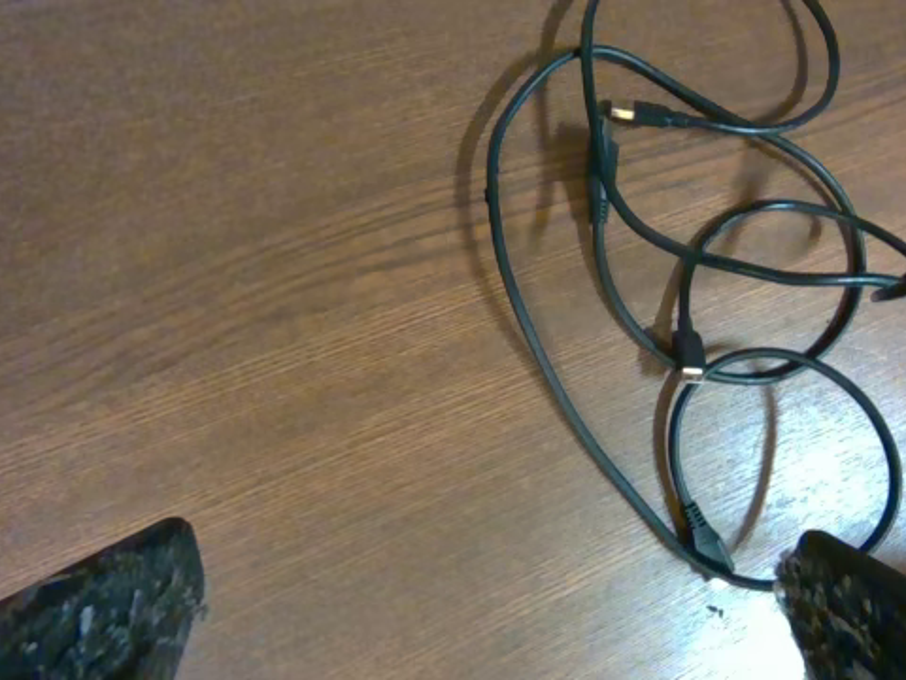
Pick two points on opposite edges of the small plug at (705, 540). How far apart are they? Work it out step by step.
Physical size ≈ 3.9 cm
Edge pixels: (681, 508), (726, 569)
Size in pixels = √((726 − 681)² + (569 − 508)²) = 76 px
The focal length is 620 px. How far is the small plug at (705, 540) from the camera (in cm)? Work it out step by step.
Depth = focal length × physical size / size in pixels = 620 × 3.9 / 76 = 31.8 cm
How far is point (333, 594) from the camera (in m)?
0.270
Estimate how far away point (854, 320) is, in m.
0.352
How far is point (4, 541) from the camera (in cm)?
24.3
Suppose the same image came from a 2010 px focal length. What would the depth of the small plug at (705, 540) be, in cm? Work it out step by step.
Depth = focal length × physical size / size in pixels = 2010 × 3.9 / 76 = 103.1 cm
